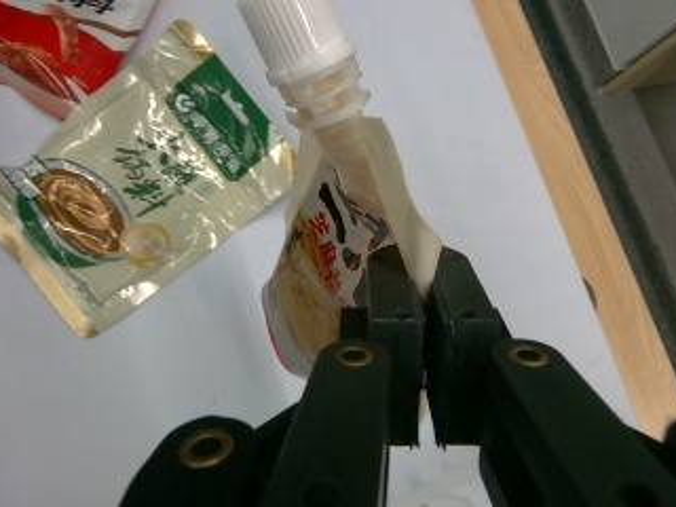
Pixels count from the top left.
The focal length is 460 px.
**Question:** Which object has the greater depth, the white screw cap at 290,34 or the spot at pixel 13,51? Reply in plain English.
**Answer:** The spot at pixel 13,51 lies farther out.

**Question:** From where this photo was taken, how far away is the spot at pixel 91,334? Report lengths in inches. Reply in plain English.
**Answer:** The depth is 11.3 inches.

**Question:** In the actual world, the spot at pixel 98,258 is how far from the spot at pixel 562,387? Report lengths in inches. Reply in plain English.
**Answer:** The distance is about 11.4 inches.

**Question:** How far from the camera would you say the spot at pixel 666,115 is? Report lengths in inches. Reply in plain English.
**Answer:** Close to 56.4 inches.

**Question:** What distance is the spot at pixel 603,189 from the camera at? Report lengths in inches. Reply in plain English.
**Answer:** The camera is 50.0 inches from the spot at pixel 603,189.

